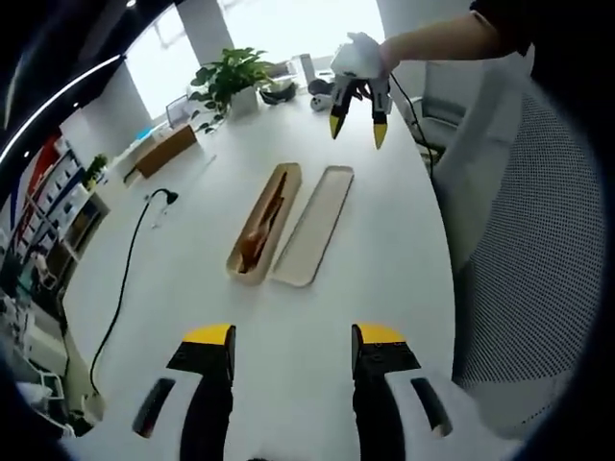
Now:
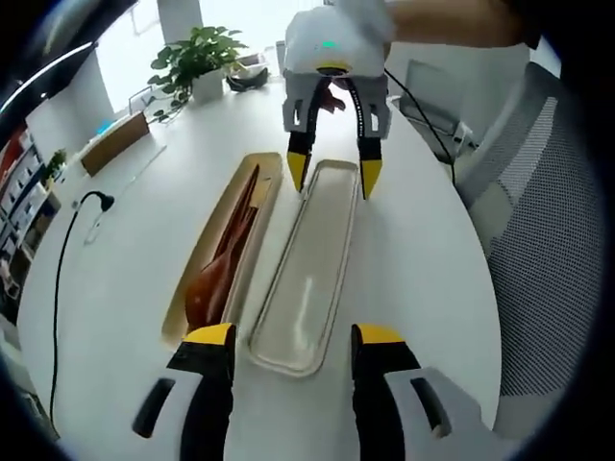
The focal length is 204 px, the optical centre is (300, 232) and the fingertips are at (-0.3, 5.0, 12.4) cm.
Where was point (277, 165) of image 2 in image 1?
[298, 172]
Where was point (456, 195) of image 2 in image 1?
[432, 189]
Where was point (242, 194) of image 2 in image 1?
[275, 191]
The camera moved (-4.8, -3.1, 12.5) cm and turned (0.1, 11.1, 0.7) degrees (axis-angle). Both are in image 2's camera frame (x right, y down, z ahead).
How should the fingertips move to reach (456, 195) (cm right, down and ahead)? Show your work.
Same point in image 1: (432, 189)
Lens distortion: too large to triangulate
Depth by eye: about 21.3 cm
Right of the camera: about 21.2 cm
Down from the camera: about -5.1 cm
Offset = (right, down, depth) - fingertips = (21.2, -5.1, 21.3) - (-0.3, 5.0, 12.4) = (21.5, -10.1, 8.9) cm
Would closing now pinch that exact spot? no
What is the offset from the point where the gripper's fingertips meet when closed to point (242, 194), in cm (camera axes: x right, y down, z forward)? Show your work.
Same point in image 1: (275, 191)
Lens distortion: small
Corrected for the turn = (275, 191) rotated by (-0.1, -11.1, -0.7) degrees = (233, 190)
Disparity in x = 233 - 242 = -9 px, too small to triangulate
Depth by eye: about 22.3 cm
Right of the camera: about -6.6 cm
Down from the camera: about -4.4 cm
Offset = (right, down, depth) - fingertips = (-6.6, -4.4, 22.3) - (-0.3, 5.0, 12.4) = (-6.3, -9.4, 9.9) cm
Would closing now pinch that exact spot? no
